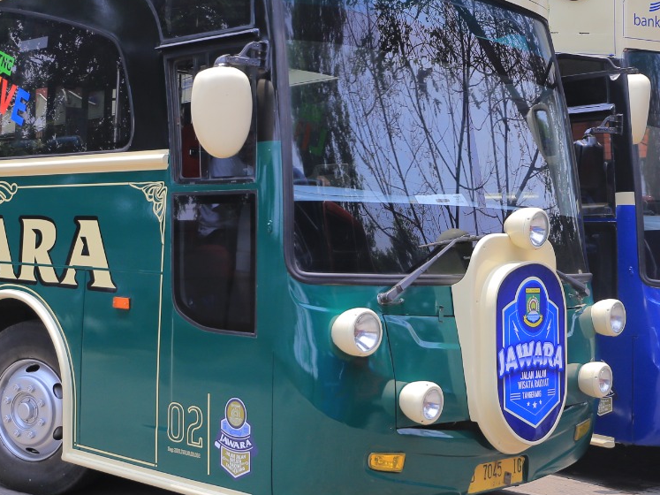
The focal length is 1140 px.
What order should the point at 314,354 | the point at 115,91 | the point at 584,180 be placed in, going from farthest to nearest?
the point at 584,180
the point at 115,91
the point at 314,354

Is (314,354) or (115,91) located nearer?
(314,354)

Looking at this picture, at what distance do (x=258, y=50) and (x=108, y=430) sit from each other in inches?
82.0

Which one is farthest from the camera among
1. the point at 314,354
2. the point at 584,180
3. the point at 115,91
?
the point at 584,180

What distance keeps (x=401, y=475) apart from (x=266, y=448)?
61cm

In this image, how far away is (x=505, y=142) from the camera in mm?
5724

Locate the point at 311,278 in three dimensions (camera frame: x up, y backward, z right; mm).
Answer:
(-132, -4852, -80)

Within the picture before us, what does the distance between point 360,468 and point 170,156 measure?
1.70m

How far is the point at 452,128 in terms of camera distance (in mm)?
5451

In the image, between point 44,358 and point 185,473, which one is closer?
point 185,473

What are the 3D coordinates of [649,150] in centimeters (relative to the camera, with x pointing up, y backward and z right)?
(62, -738, 203)

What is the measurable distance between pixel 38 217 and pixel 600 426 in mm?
3741

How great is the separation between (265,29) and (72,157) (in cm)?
154

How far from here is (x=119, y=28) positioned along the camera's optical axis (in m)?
5.77

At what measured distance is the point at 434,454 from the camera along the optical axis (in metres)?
5.11

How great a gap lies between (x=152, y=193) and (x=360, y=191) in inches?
43.6

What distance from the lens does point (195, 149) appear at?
17.4 feet

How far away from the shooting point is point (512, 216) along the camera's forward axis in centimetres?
536

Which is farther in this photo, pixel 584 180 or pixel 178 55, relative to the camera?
pixel 584 180

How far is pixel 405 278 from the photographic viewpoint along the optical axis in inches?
197

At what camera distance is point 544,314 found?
5462mm

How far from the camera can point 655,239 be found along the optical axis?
23.7 feet

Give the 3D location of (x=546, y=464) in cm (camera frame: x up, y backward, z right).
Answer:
(-107, -579, 107)
